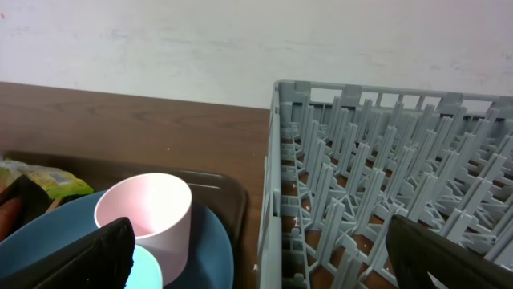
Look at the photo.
lateral correction for the brown tray seen at (218, 191): 5.1 centimeters left.
sideways alignment to the plate seen at (66, 224): 18.3 centimeters left.
end effector to the brown tray seen at (218, 191) axial: 22.6 centimeters.
the plate seen at (66, 224) camera range: 25.1 centimeters.
